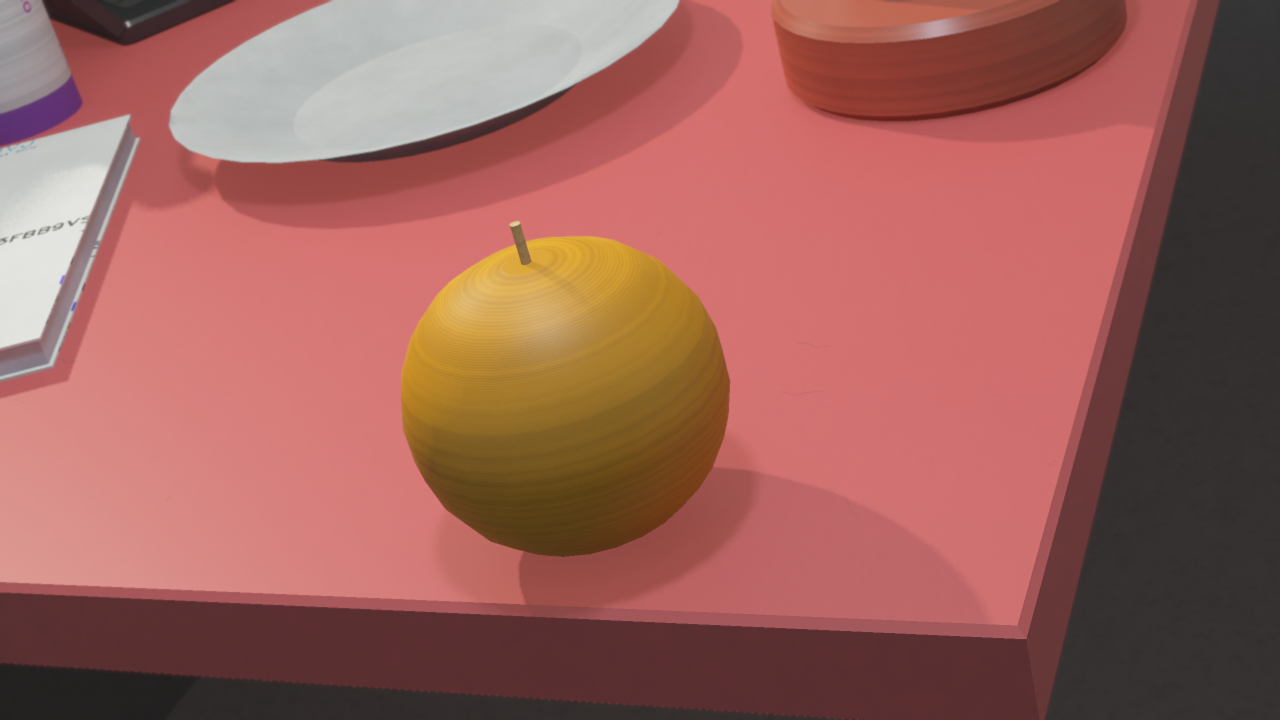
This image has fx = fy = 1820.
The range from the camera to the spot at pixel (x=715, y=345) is 0.430 m.
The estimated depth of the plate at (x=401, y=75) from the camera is 0.783 m.
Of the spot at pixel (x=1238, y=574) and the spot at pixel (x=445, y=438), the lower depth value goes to the spot at pixel (x=445, y=438).
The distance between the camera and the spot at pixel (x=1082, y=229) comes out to 0.530 m.
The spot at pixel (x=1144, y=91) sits 0.602 m from the camera.
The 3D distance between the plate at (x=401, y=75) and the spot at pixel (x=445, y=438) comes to 0.400 m.
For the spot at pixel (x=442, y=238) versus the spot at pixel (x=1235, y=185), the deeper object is the spot at pixel (x=1235, y=185).
